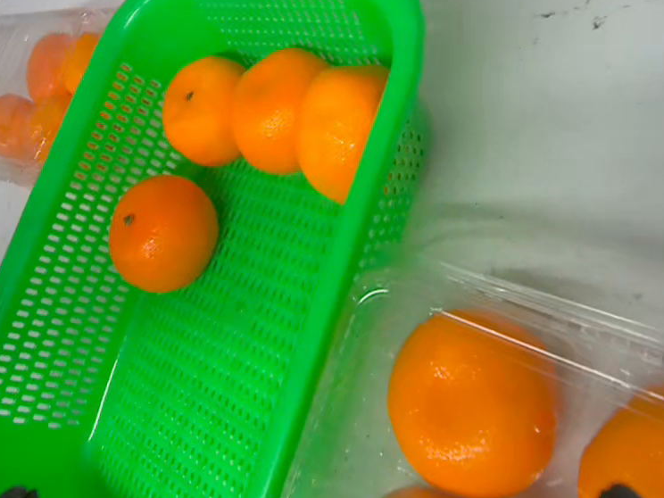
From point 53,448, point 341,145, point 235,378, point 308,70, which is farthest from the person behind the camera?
point 53,448

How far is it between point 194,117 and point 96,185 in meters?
0.09

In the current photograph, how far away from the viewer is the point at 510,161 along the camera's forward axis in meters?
0.33

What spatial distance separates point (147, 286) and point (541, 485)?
261mm

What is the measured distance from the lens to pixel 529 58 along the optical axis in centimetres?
33.8

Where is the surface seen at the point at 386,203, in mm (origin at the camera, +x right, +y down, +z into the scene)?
(28, -23, 309)

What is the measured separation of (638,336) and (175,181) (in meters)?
0.29

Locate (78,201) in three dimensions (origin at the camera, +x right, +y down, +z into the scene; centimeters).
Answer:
(-18.1, -3.3, 42.1)

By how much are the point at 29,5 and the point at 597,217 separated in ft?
2.38

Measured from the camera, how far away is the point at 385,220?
314 mm

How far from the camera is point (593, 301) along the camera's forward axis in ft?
0.96

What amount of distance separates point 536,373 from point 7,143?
45.2 centimetres

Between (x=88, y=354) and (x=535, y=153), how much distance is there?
0.34 meters

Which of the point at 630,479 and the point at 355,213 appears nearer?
the point at 630,479

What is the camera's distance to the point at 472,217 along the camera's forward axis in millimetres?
336

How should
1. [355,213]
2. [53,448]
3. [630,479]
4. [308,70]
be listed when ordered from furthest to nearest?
[53,448], [308,70], [355,213], [630,479]

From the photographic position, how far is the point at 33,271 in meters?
0.41

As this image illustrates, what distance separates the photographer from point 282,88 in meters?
0.35

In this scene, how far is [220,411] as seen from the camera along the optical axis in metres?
0.40

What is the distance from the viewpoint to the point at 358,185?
0.888 ft

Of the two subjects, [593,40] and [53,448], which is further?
[53,448]

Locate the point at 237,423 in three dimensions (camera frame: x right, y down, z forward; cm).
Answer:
(-5.9, 9.9, 38.8)

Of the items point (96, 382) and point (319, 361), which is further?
point (96, 382)
